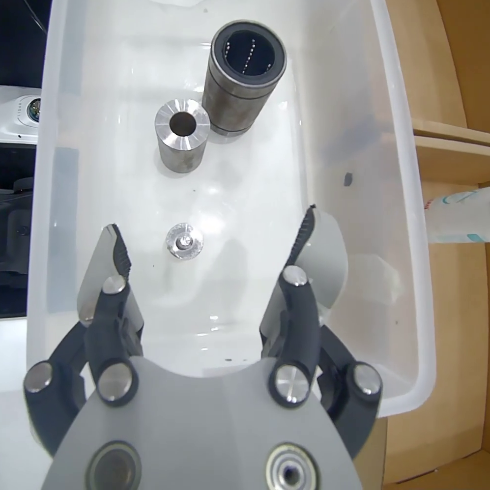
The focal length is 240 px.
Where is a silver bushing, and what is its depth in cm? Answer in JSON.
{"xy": [182, 140], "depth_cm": 15.9}
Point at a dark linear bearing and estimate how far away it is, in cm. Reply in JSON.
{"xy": [244, 75], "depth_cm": 14.8}
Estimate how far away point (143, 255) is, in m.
0.198
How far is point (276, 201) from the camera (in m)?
0.217
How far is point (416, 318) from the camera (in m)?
0.117
